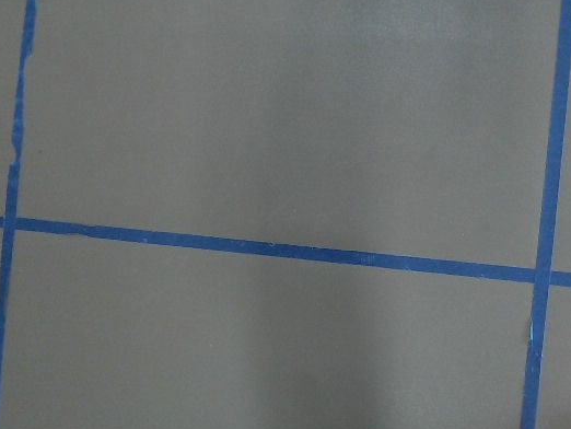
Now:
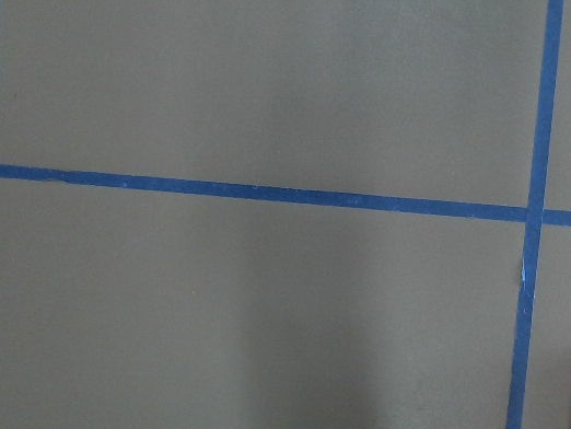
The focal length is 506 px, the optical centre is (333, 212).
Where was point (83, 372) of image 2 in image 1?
[102, 421]
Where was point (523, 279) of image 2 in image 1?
[531, 338]
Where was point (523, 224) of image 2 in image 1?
[531, 285]
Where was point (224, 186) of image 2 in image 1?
[241, 243]
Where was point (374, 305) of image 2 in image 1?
[386, 361]
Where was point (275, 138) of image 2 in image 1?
[291, 197]
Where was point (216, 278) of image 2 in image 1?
[232, 332]
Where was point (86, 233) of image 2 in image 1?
[107, 286]
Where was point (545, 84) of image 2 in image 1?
[552, 150]
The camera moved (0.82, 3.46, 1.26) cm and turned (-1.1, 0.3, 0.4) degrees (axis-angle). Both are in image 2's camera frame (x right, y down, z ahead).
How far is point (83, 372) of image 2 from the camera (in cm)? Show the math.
In image 1: (102, 421)
Lens distortion: small
Without the rotation = (102, 421) rotated by (1.1, -0.3, -0.4) degrees = (102, 412)
Parallax in y = 412 - 372 = 40 px
Pixels from centre = 412 - 212 = 200 px
Depth = (focal length * move down - pixels from centre * move ahead) / parallax = (506 * 3.46 - 200 * 1.26) / 40 = (1750.76 - 252) / 40 = 1498.76 / 40 = 37.5 cm
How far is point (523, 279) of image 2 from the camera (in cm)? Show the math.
In image 1: (531, 338)
Lens distortion: small
Without the rotation = (531, 338) rotated by (1.1, -0.3, -0.4) degrees = (528, 326)
Parallax in y = 326 - 279 = 47 px
Pixels from centre = 326 - 212 = 114 px
Depth = (focal length * move down - pixels from centre * move ahead) / parallax = (506 * 3.46 - 114 * 1.26) / 47 = (1750.76 - 143.64) / 47 = 1607.12 / 47 = 34.2 cm
